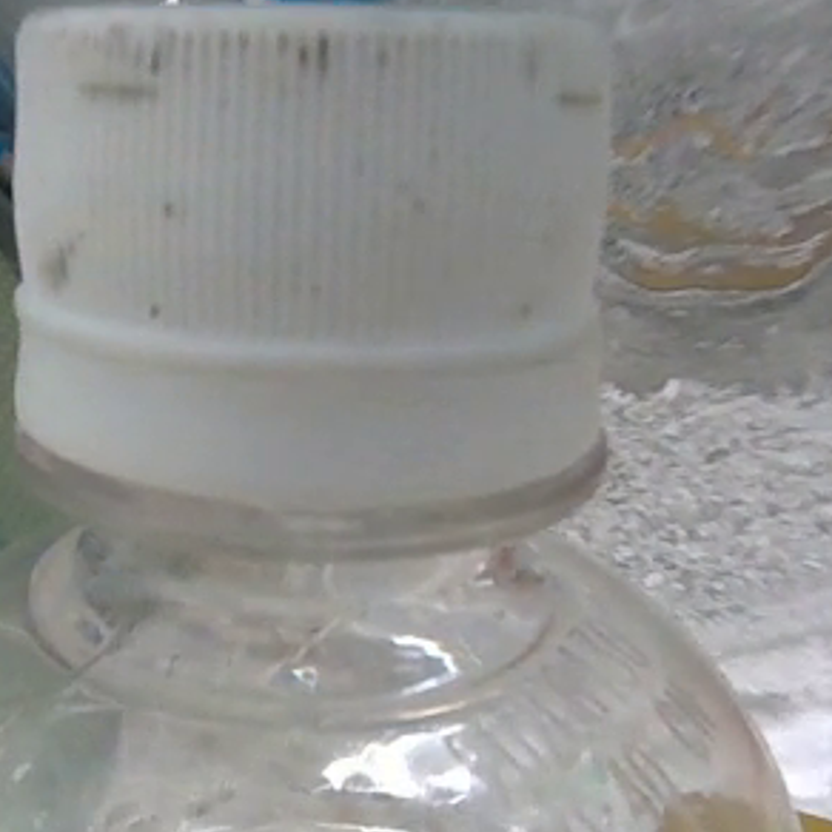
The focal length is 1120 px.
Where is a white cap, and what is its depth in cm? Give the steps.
Location: (312, 297)
Opposite edges: (302, 516), (315, 6)
Size in the image = √((315 - 302)² + (516 - 6)²) = 510 px
True size ≈ 3.1 cm
Depth = focal length · true size / size in the image = 1120 · 3.1 / 510 = 6.8 cm
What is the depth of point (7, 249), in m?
0.224
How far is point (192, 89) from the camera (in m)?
0.066
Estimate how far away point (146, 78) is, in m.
0.067
